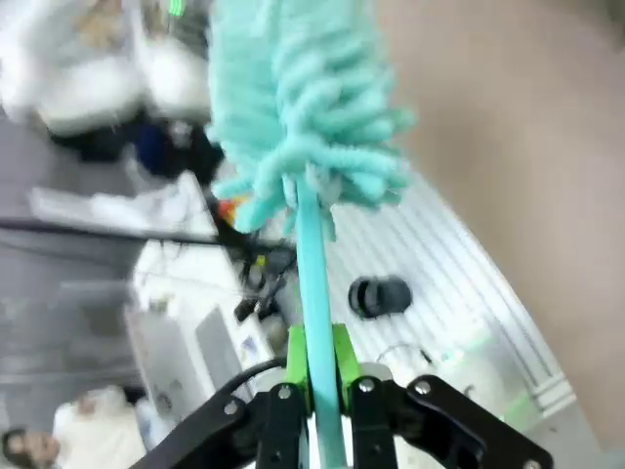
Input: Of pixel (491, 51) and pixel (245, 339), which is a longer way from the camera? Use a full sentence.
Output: Of pixel (491, 51) and pixel (245, 339), the more distant from the viewpoint is pixel (245, 339).
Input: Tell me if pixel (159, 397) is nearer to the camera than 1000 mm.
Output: yes
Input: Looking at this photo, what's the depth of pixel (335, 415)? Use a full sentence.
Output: From where the picture was taken, pixel (335, 415) is about 113 mm away.
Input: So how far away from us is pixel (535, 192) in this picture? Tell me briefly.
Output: Judging by eye, pixel (535, 192) is 396 mm from the camera.
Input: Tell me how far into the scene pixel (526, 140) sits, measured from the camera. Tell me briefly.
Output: Measured from the camera, pixel (526, 140) is 408 mm away.
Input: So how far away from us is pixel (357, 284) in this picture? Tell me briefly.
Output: Pixel (357, 284) sits 561 mm from the camera.
